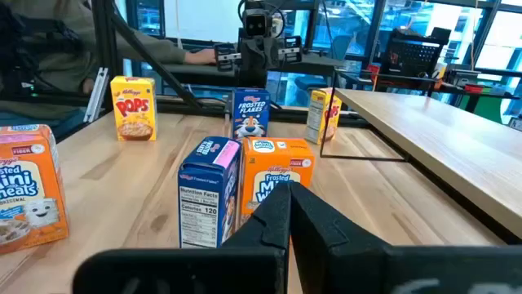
**Question:** Is the orange box at pixel (33, 220) farther left than the robot hand? Reply YES or NO.
**Answer:** YES

**Question:** In image coordinates, is the end effector's position right of the blue box at pixel (209, 168)? Reply YES or NO.
**Answer:** YES

**Question:** Quick one: down or up in the image to get the gripper lined up with the orange box at pixel (33, 220)?
**Answer:** down

